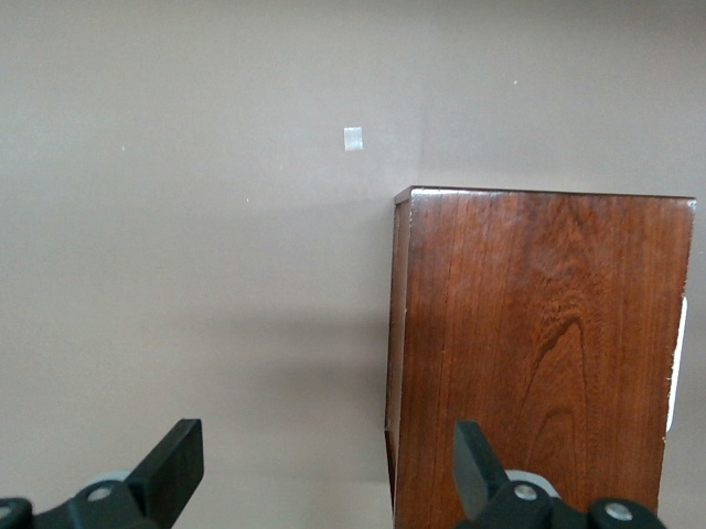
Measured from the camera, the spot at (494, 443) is 16.0 inches away.
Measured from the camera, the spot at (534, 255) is 15.1 inches away.
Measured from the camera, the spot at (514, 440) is 15.9 inches away.
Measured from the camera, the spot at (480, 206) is 14.9 inches away.
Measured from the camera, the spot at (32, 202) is 22.7 inches away.
